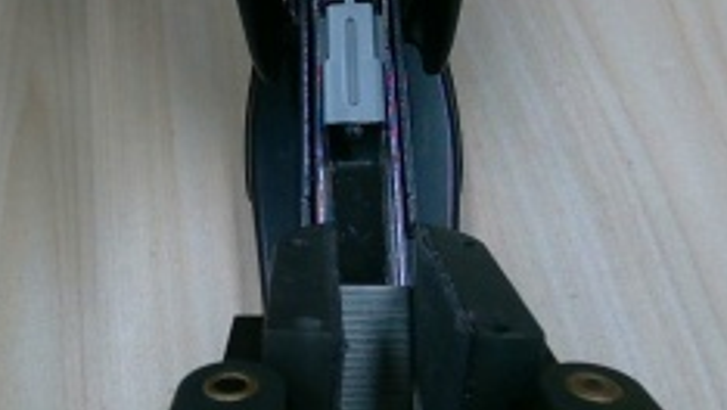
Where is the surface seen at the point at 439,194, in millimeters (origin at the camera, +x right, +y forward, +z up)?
(17, 158, 2)

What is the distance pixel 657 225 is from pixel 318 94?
94 millimetres

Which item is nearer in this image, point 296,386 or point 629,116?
point 296,386

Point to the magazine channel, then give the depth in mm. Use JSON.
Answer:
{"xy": [352, 187], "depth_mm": 115}

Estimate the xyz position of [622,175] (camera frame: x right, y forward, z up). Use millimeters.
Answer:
(66, 178, 7)

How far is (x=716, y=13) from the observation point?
0.198 metres

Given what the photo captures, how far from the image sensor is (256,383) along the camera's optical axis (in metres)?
0.069

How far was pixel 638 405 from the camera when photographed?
0.068 meters

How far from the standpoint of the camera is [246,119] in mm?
172

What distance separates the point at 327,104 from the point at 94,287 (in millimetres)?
82

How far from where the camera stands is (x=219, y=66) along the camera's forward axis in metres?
0.191

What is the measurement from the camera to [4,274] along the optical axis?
0.165 metres

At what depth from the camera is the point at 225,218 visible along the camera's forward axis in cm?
17.2

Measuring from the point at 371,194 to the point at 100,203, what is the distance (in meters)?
0.092

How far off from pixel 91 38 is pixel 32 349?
0.092 meters

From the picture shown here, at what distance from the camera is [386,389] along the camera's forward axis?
0.315 ft

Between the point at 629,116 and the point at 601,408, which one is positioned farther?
the point at 629,116

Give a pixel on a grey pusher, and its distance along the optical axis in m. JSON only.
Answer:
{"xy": [352, 60], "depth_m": 0.140}

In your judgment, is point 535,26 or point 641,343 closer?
point 641,343
